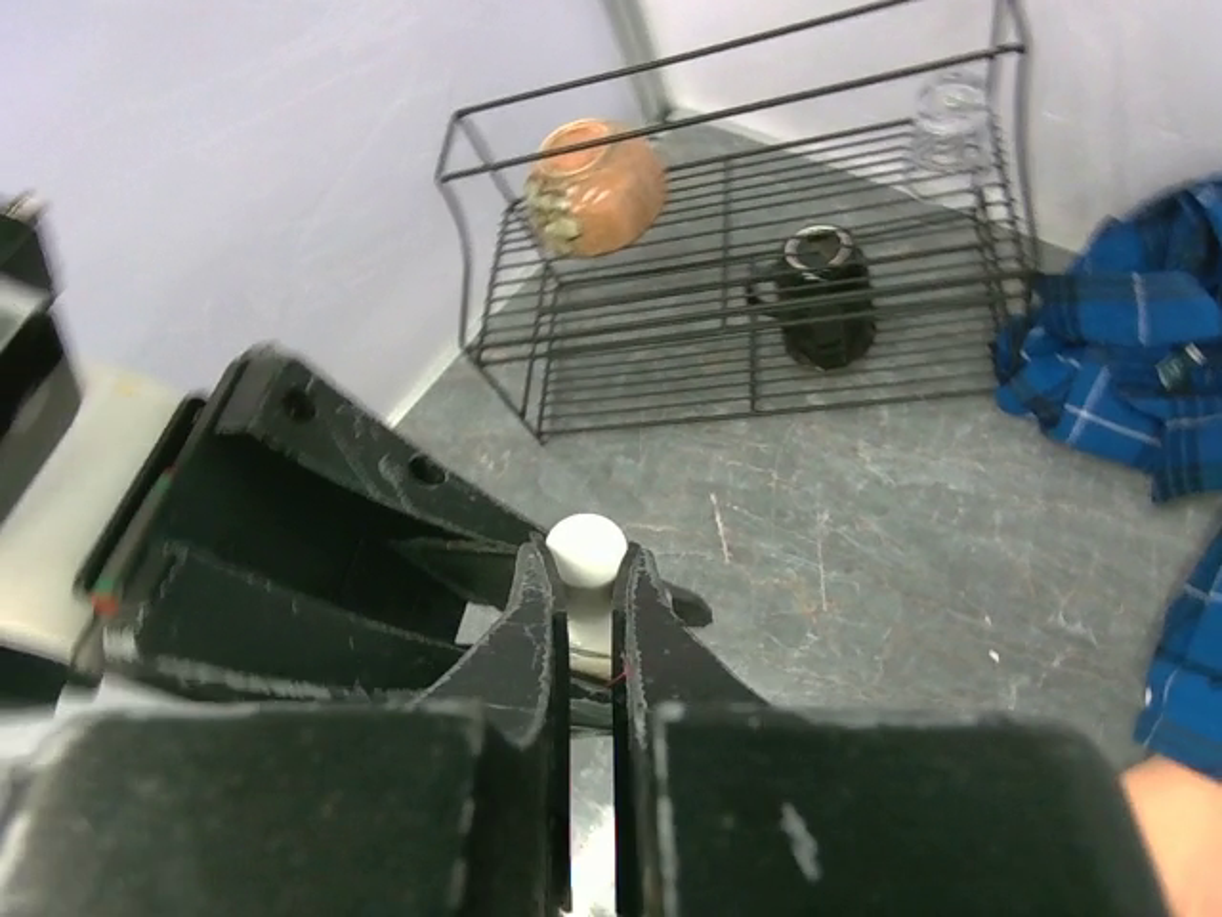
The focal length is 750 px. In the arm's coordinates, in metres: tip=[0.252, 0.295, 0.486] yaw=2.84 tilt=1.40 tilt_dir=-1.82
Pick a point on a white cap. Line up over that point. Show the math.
White cap: at (587, 545)
Where the gripper would land: (597, 564)
Offset right in the image ≈ 0.003 m
Offset up in the image ≈ -0.001 m
Image right, in the arm's axes = (cos(yaw), sin(yaw)) = (cos(2.84), sin(2.84)) = (-0.955, 0.297)
Image up, in the arm's axes = (-sin(yaw), cos(yaw)) = (-0.297, -0.955)
Move = offset right · image right + offset up · image up = 0.003 · (-0.955, 0.297) + (-0.001) · (-0.297, -0.955) = (-0.003, 0.002) m
Goal = tip + move = (0.252, 0.295) + (-0.003, 0.002) = (0.249, 0.297) m
Distance to move = √((-0.003)² + 0.002²) = 0.004 m
Lined up before the move (within 0.02 m)? 0.004 < 0.02, so yes
